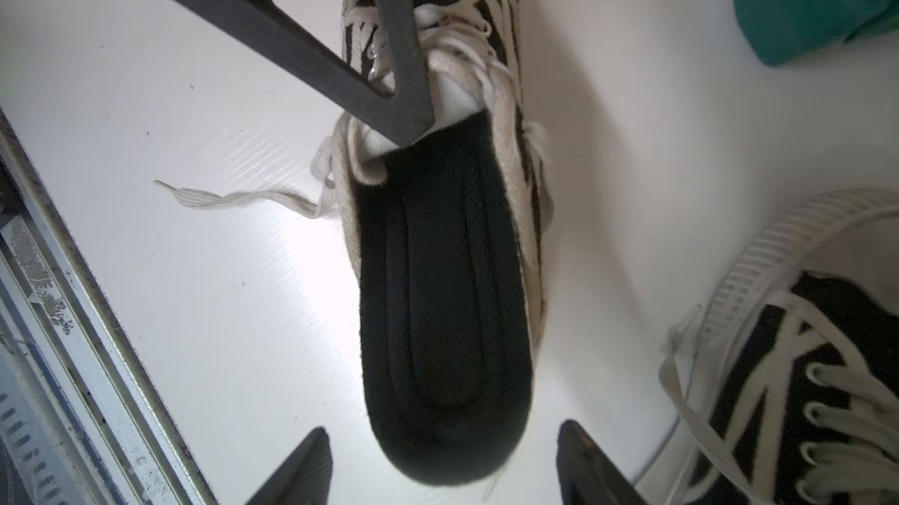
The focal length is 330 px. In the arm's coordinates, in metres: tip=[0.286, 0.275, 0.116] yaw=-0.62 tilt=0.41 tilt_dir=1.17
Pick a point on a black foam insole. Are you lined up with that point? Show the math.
Black foam insole: pixel (441, 301)
Where the gripper would land: (454, 334)
Offset right in the image ≈ -0.002 m
Offset up in the image ≈ 0.033 m
Image right, in the arm's axes = (cos(yaw), sin(yaw)) = (cos(-0.62), sin(-0.62)) = (0.814, -0.581)
Image up, in the arm's axes = (-sin(yaw), cos(yaw)) = (0.581, 0.814)
Move = offset right * image right + offset up * image up = -0.002 * (0.814, -0.581) + 0.033 * (0.581, 0.814) = (0.018, 0.028) m
Target = tip + move = (0.286, 0.275) + (0.018, 0.028) = (0.304, 0.303) m
Distance to move = sqrt(0.018^2 + 0.028^2) = 0.033 m
Lined up (within 0.02 m)? 0.033 >= 0.02, so no
